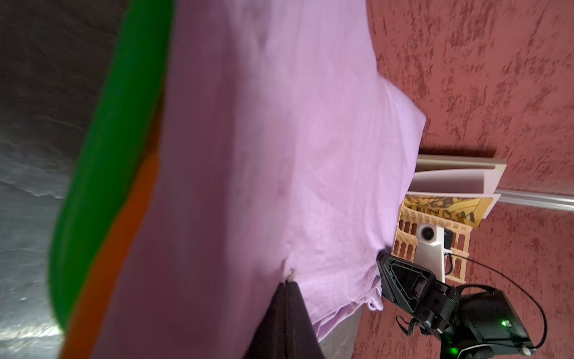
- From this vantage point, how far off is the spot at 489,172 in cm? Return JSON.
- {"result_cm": 55.0}
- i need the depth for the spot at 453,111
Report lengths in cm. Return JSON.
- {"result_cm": 50.6}
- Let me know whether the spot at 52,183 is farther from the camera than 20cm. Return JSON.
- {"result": false}
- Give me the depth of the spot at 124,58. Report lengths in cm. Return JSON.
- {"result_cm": 7.2}
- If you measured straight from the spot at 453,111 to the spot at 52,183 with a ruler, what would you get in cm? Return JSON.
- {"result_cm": 70.5}
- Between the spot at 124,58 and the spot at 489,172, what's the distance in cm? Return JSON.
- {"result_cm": 78.3}
